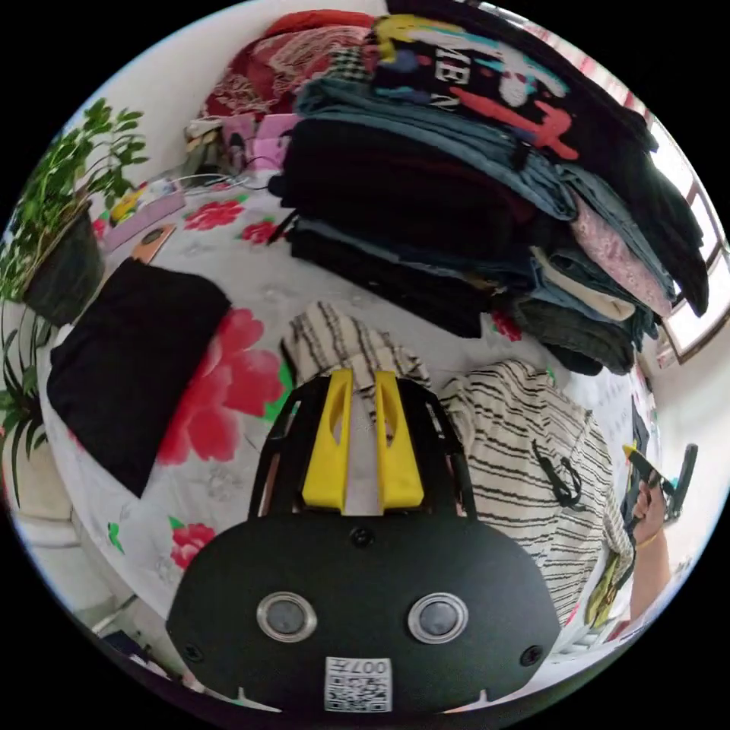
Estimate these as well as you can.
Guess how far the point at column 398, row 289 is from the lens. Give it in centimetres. 25.7 cm
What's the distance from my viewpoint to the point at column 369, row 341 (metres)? 0.202 m
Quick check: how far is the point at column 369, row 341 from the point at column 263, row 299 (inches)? 5.5 in
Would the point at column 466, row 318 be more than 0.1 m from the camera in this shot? yes
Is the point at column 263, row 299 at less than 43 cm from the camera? yes
